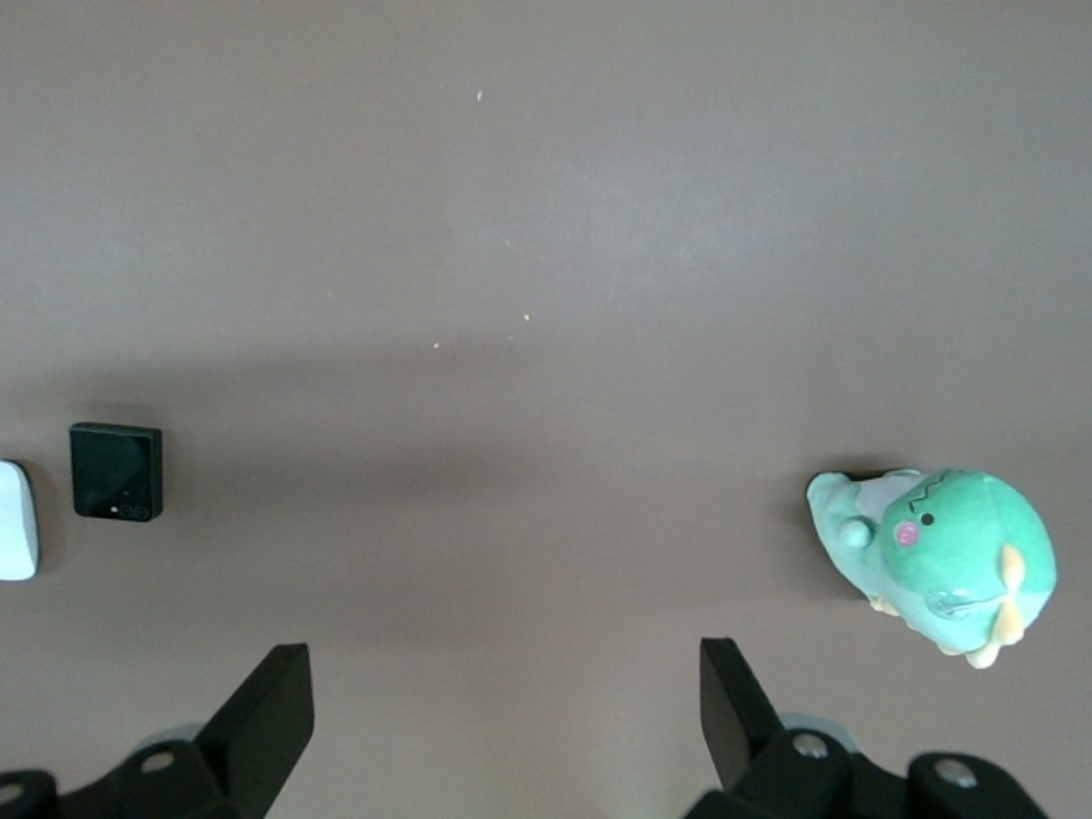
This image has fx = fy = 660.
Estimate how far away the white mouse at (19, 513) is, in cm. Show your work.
Real span ≈ 10.3 cm
Edge pixels: (19, 468), (19, 579)
Span in the image = 579 - 468 = 111 px
Depth = focal length × real span / span in the image = 660 × 10.3 / 111 = 61.2 cm
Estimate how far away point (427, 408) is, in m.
0.575
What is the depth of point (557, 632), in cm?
62.0
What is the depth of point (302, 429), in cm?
57.9
